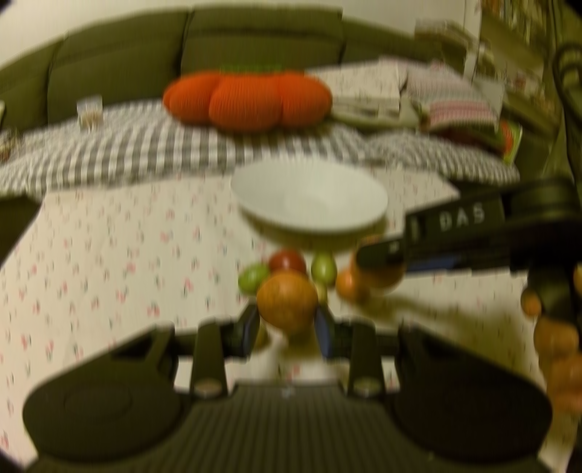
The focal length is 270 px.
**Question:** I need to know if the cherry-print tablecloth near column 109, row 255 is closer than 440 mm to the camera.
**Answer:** yes

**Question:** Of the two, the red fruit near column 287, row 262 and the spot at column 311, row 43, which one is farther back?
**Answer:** the spot at column 311, row 43

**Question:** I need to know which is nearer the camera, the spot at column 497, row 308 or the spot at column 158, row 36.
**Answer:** the spot at column 497, row 308

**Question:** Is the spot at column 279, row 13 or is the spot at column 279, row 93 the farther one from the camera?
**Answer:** the spot at column 279, row 13

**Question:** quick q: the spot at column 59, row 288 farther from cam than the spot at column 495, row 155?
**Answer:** no

